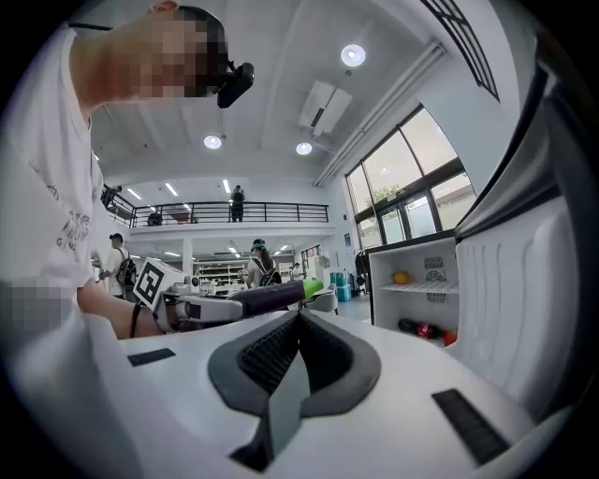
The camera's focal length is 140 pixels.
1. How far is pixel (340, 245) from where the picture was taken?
Around 15.8 ft.
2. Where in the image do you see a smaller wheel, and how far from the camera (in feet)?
Not in view.
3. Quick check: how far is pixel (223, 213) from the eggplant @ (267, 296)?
Around 16.0 ft.
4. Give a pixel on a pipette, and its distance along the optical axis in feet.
No pipette in view.
